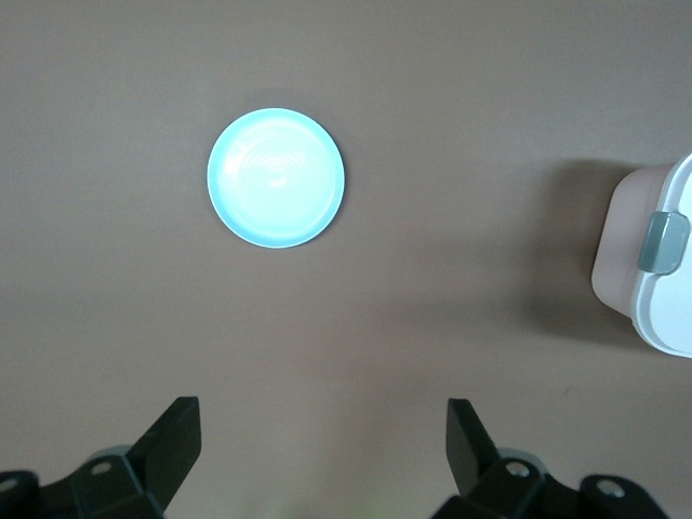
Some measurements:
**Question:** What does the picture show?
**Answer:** A light blue round dish and part of a white lidded container sit on a plain grey surface, with two black gripper fingers at the bottom edge.

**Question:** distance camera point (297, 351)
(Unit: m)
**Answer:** 0.620

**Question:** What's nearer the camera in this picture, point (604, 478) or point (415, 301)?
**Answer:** point (604, 478)

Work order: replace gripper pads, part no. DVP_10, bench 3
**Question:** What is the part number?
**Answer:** DVP_10

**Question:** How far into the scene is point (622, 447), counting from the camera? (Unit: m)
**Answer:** 0.637

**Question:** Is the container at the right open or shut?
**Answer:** Shut

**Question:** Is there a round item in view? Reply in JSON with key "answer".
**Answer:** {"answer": "yes"}

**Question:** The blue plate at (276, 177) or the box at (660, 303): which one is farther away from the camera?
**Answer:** blue plate

